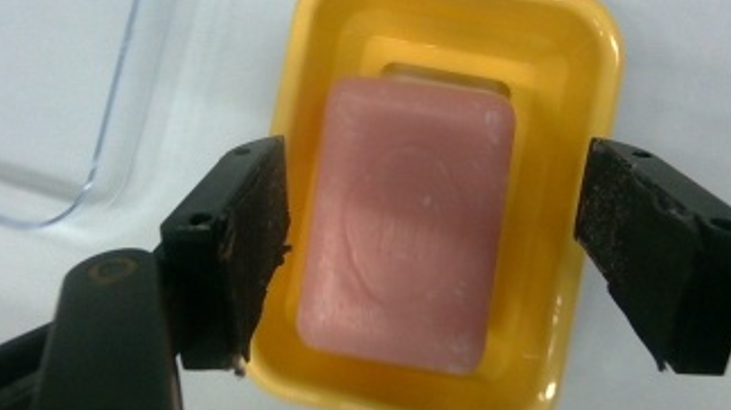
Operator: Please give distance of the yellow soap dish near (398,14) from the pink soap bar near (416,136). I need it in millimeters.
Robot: 46
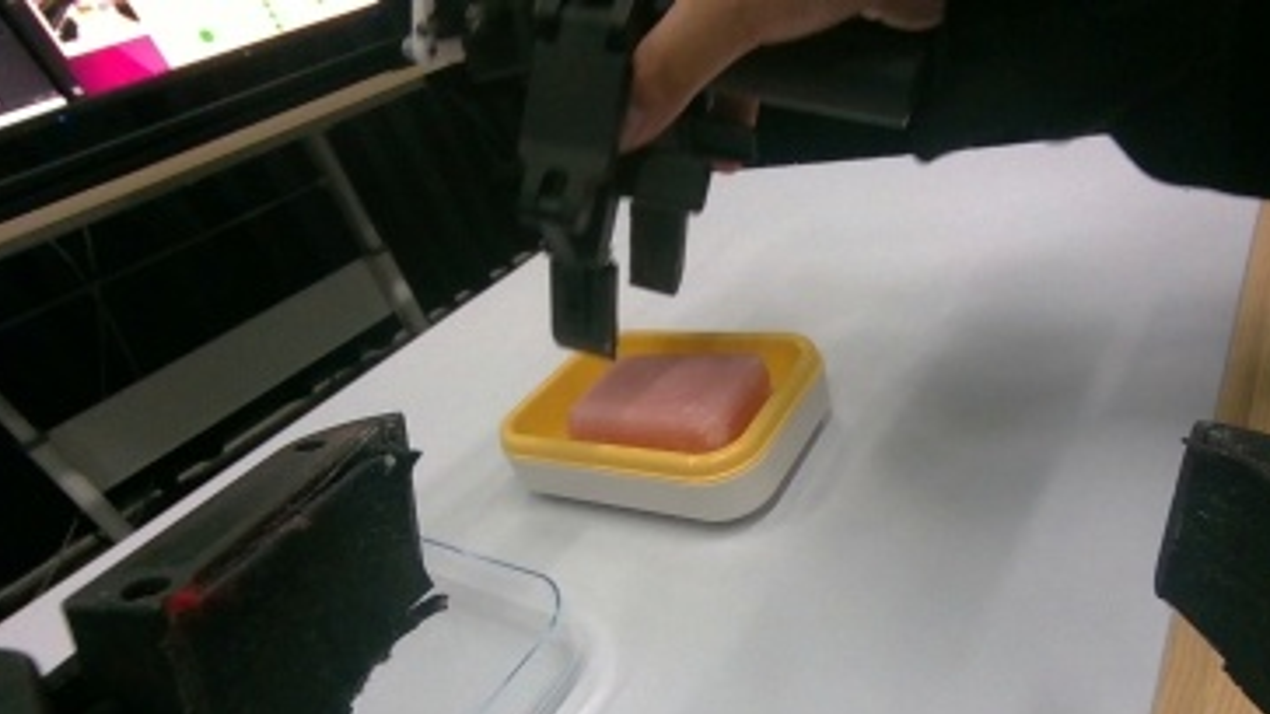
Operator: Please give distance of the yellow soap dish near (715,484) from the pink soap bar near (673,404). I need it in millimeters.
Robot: 41
